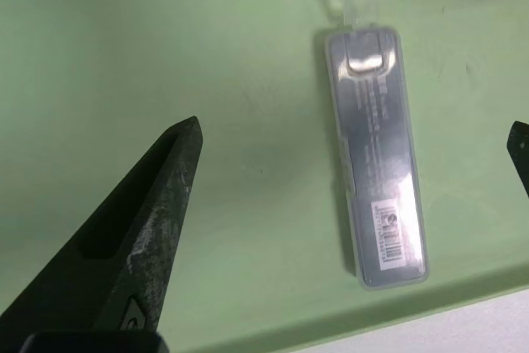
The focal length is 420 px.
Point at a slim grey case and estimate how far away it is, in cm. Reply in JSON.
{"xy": [363, 50], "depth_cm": 19.4}
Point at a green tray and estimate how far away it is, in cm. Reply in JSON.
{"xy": [113, 22], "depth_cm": 20.0}
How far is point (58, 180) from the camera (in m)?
0.203
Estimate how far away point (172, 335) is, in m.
0.211
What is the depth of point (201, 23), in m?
0.203
